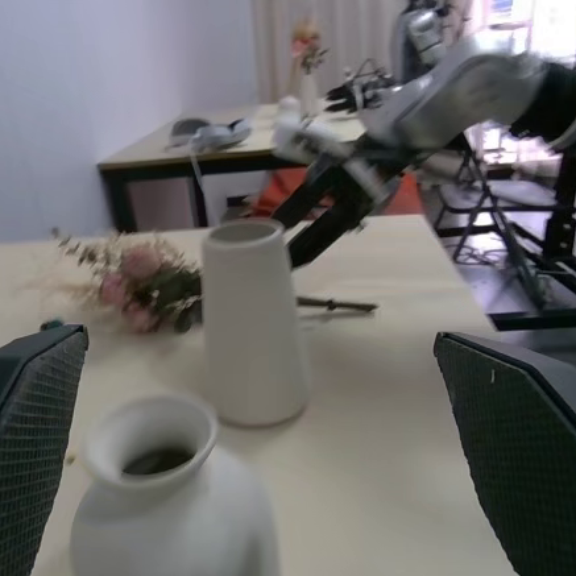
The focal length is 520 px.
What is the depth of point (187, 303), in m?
0.512
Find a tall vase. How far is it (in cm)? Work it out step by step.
Location: (257, 363)
Edges: (241, 222), (264, 426)
Apparent size = √((264 - 241)² + (426 - 222)²) = 205 px
Real size ≈ 14.8 cm
Depth = focal length · real size / apparent size = 520 · 14.8 / 205 = 37.5 cm
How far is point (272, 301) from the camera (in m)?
0.351
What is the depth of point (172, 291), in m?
0.500
